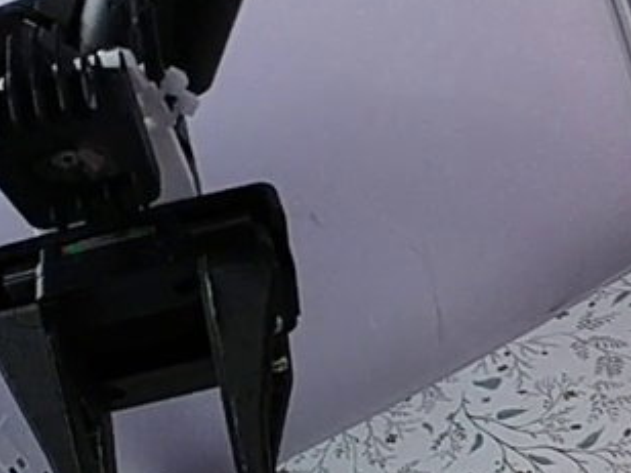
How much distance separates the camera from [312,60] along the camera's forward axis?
27.10 inches

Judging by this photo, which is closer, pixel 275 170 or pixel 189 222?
pixel 189 222

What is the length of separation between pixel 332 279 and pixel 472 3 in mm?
335

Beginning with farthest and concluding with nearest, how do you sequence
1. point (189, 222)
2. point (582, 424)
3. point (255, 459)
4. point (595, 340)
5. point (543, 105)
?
point (543, 105) → point (595, 340) → point (582, 424) → point (189, 222) → point (255, 459)

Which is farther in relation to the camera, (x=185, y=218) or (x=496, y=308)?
(x=496, y=308)

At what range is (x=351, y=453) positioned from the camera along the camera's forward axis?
2.231ft

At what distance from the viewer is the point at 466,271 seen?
782mm

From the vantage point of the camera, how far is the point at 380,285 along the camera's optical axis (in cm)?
76.2

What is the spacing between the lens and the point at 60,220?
0.174 metres

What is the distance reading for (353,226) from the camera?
2.427 feet

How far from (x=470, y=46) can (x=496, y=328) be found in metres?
0.329

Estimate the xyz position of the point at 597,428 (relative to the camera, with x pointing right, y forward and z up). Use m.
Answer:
(0.246, 0.556, -0.163)

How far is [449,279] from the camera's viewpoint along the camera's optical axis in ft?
2.560

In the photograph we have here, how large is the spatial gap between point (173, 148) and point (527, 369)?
538mm

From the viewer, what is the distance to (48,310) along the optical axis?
184 millimetres

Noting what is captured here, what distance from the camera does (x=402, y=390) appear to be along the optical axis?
0.801 meters

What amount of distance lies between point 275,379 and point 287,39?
20.60 inches

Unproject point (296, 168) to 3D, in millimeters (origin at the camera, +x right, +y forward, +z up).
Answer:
(-20, 711, 69)

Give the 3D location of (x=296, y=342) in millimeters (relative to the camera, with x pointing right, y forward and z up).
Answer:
(-21, 753, -116)

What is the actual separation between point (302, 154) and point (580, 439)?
385mm

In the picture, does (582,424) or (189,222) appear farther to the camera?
(582,424)

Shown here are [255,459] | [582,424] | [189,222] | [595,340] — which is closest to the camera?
[255,459]
